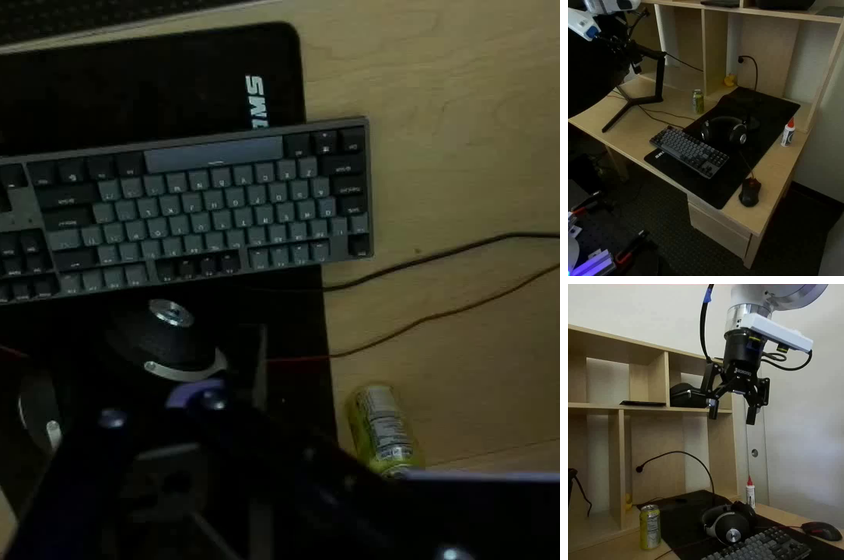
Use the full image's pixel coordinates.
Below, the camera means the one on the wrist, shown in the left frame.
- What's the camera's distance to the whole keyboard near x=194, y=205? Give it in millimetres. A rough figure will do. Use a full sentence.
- From the lens, the whole keyboard near x=194, y=205 is about 507 mm away.
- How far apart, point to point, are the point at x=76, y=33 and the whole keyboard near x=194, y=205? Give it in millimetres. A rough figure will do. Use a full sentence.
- The actual distance between the point at x=76, y=33 and the whole keyboard near x=194, y=205 is close to 161 mm.
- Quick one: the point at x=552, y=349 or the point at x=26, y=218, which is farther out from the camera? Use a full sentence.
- Between the point at x=26, y=218 and the point at x=552, y=349, the greater distance from the camera belongs to the point at x=552, y=349.
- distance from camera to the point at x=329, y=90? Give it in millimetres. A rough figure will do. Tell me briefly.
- The depth at the point at x=329, y=90 is 496 mm.
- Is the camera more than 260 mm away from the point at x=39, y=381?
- Yes.
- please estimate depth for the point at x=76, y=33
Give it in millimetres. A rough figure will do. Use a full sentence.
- Relative to the camera, the point at x=76, y=33 sits at a depth of 463 mm.
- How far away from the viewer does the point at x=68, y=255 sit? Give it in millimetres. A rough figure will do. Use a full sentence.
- The camera is separated from the point at x=68, y=255 by 519 mm.
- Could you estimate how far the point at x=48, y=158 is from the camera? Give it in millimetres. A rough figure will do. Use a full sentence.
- Relative to the camera, the point at x=48, y=158 sits at a depth of 489 mm.
